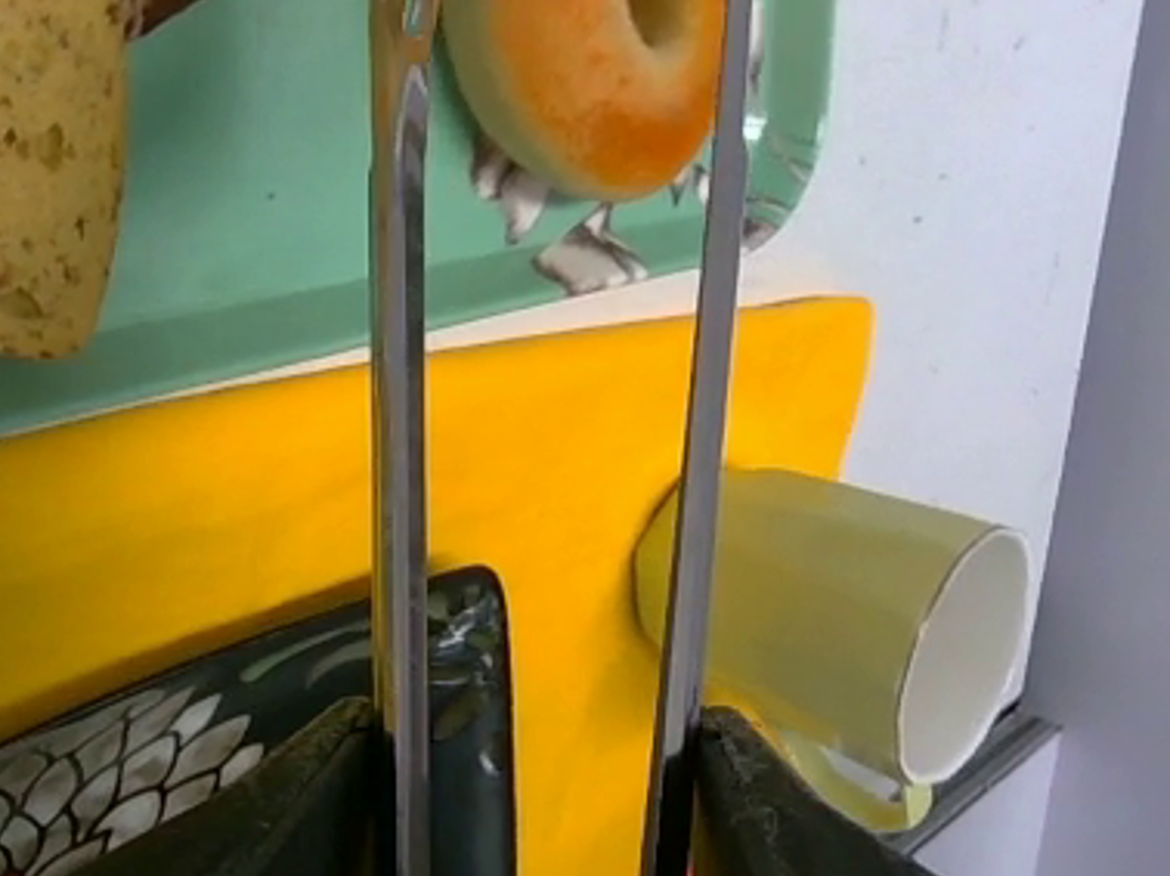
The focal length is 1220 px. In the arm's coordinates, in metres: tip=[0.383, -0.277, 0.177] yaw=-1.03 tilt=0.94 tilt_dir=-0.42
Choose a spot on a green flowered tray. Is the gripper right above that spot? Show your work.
Green flowered tray: at (242, 255)
Going straight down, the gripper lands at: (536, 730)
Offset right in the image ≈ 0.064 m (as if seen from straight overhead; perspective puts the point's pixel left of the landing spot)
Offset up in the image ≈ 0.037 m
Image right, in the arm's axes = (cos(yaw), sin(yaw)) = (cos(-1.03), sin(-1.03)) = (0.515, -0.857)
Image up, in the arm's axes = (-sin(yaw), cos(yaw)) = (0.857, 0.515)
Move = offset right × image right + offset up × image up = 0.064 × (0.515, -0.857) + 0.037 × (0.857, 0.515) = (0.065, -0.036) m
Goal = tip + move = (0.383, -0.277) + (0.065, -0.036) = (0.448, -0.313) m
Distance to move = √(0.065² + (-0.036)²) = 0.074 m
Lined up (within 0.02 m)? 0.074 ≥ 0.02, so no
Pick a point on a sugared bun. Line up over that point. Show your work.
Sugared bun: at (580, 23)
Going straight down, the gripper lands at: (536, 730)
Offset right in the image ≈ 0.132 m
Offset up in the image ≈ 0.085 m
Image right, in the arm's axes = (cos(yaw), sin(yaw)) = (cos(-1.03), sin(-1.03)) = (0.515, -0.857)
Image up, in the arm's axes = (-sin(yaw), cos(yaw)) = (0.857, 0.515)
Move = offset right × image right + offset up × image up = 0.132 × (0.515, -0.857) + 0.085 × (0.857, 0.515) = (0.141, -0.069) m
Goal = tip + move = (0.383, -0.277) + (0.141, -0.069) = (0.524, -0.346) m
Distance to move = √(0.141² + (-0.069)²) = 0.157 m
Lined up before moving (within 0.02 m)? 0.157 ≥ 0.02, so no
